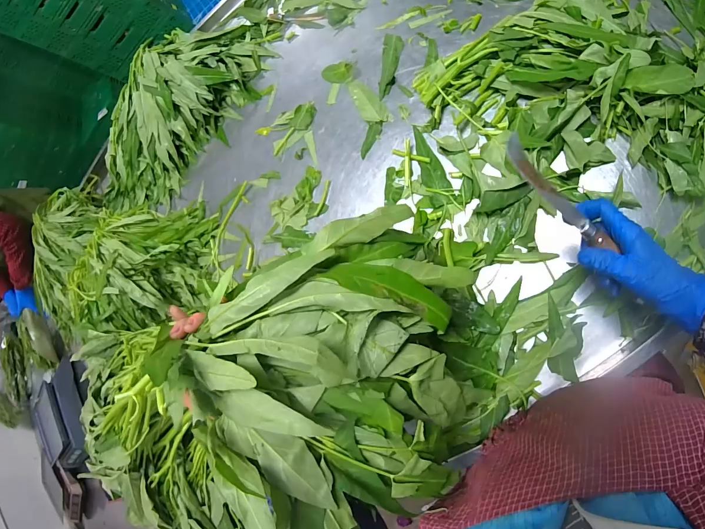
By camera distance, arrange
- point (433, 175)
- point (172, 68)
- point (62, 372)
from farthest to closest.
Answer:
point (62, 372)
point (172, 68)
point (433, 175)

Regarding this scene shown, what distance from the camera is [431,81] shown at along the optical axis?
18.94 inches

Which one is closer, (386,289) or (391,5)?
(386,289)

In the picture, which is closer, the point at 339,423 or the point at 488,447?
the point at 339,423

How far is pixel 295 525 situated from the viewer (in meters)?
0.218

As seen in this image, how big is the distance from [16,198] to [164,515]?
41.04 inches

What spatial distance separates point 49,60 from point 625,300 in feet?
10.563

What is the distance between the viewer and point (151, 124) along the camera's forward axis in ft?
2.170

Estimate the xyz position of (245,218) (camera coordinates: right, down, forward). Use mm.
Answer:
(-190, -83, 629)

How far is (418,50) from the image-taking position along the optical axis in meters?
0.518

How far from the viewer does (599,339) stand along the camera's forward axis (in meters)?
0.385

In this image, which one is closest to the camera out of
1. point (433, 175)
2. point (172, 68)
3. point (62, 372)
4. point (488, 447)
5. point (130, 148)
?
point (488, 447)

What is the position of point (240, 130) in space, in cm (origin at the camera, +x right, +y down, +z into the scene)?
(-22.0, -26.8, 66.9)

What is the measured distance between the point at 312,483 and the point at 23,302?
50.15 inches

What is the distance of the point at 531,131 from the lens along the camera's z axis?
0.421 meters

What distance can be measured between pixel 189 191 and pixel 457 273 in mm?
624

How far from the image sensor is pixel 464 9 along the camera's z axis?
1.604ft

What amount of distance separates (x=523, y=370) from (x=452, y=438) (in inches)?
5.18

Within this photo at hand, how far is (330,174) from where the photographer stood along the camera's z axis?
57.2 centimetres

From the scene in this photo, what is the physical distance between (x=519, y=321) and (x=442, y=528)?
0.273 meters

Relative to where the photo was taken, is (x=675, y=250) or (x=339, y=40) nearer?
(x=675, y=250)

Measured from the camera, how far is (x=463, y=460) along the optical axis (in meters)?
0.413

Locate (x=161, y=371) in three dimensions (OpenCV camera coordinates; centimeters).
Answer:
(-14.3, 8.0, 24.0)
